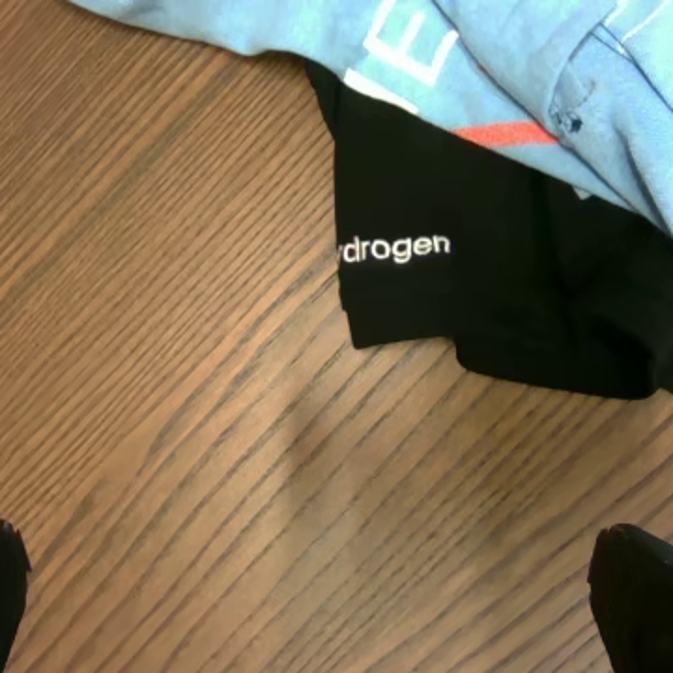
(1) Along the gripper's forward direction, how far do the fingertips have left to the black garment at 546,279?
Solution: 13.0 centimetres
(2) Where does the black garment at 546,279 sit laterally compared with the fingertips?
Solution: Right by 8.3 centimetres
